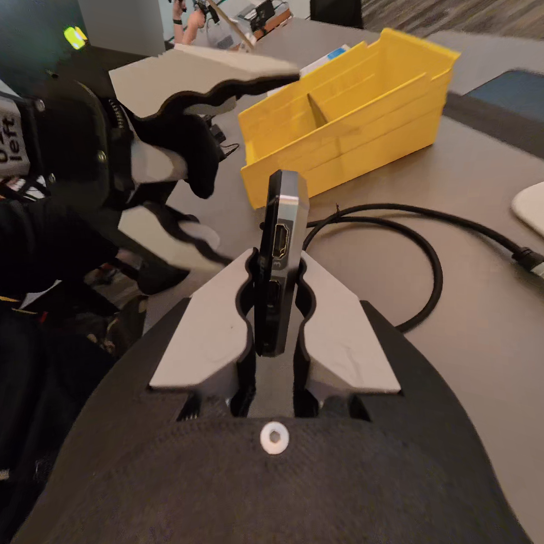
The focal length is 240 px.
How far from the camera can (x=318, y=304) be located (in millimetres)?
91

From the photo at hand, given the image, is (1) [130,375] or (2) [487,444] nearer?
(1) [130,375]

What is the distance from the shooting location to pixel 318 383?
69 millimetres

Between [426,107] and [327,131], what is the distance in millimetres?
128

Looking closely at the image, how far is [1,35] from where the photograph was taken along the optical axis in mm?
2402

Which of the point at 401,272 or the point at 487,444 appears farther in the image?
the point at 401,272

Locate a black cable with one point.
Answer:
(438, 269)

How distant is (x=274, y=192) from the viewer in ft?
0.336

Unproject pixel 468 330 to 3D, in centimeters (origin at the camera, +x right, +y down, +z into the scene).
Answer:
(17.5, 5.2, 20.8)

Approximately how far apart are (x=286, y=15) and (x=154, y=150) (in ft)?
5.941

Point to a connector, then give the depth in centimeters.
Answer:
(538, 265), 20.0 centimeters

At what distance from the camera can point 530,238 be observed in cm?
22.8

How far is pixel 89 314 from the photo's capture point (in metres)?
0.545

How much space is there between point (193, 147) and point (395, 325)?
239mm

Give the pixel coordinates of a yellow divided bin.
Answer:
[343, 131]

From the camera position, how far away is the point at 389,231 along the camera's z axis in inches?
11.74

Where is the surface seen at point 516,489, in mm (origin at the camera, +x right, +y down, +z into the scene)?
(160, 142, 150)

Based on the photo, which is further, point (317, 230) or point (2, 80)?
point (2, 80)

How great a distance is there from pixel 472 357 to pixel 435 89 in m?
0.306

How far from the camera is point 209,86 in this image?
124 millimetres

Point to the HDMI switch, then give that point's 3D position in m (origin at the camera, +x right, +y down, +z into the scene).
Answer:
(285, 207), at (0.005, -0.026, 0.095)
